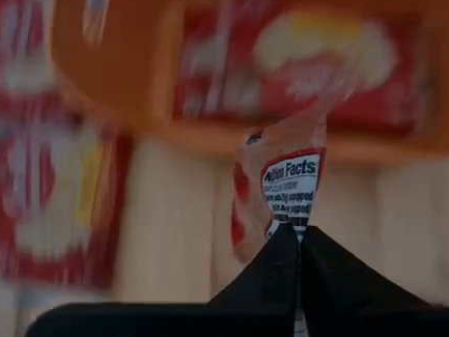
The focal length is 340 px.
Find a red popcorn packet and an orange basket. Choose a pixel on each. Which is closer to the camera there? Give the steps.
Red popcorn packet: pixel (44, 242), depth ≈ 26.0 cm
Orange basket: pixel (117, 71), depth ≈ 23.4 cm
Compare the depths: 23.4 < 26.0
Closer: orange basket
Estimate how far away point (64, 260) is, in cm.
25.9
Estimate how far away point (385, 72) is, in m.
0.272
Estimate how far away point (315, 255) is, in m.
0.082
